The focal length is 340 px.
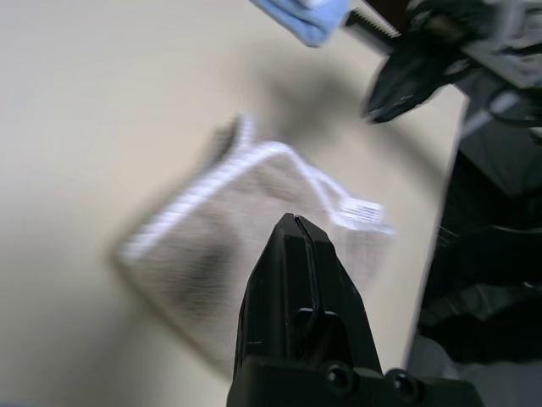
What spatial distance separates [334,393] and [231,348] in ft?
0.540

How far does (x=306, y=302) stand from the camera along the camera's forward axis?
0.084m

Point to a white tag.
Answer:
(362,209)

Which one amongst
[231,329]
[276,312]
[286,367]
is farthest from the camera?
[231,329]

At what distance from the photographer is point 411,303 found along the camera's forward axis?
0.314m

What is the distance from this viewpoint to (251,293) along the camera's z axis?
0.091m

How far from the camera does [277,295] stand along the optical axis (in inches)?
3.42

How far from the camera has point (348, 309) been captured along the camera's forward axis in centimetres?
8.5

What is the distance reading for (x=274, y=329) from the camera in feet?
0.257

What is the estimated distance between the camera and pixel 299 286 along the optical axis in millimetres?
88

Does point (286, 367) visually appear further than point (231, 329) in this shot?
No

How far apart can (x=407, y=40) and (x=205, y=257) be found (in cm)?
20.2

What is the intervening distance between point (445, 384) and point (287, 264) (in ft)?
0.150

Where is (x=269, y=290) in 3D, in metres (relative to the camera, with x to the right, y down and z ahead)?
(0.000, 0.023, 0.090)

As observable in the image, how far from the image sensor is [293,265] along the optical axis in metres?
0.095

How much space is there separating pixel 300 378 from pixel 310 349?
1.21 inches

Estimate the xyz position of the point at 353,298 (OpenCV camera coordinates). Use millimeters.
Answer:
(22, 25, 89)

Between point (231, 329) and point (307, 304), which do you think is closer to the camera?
point (307, 304)
